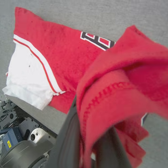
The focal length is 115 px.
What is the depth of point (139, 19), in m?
0.168
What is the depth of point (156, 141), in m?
0.153
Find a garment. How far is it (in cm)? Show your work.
Pixel: (49, 47)
Edge pixels: (34, 106), (64, 25)
Span in pixels = sqrt((64 - 34)**2 + (106 - 25)**2) = 86 px
Actual span ~ 16.2 cm
Distance from the camera = focal length * actual span / span in pixels = 115 * 16.2 / 86 = 21.7 cm
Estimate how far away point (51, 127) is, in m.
0.229
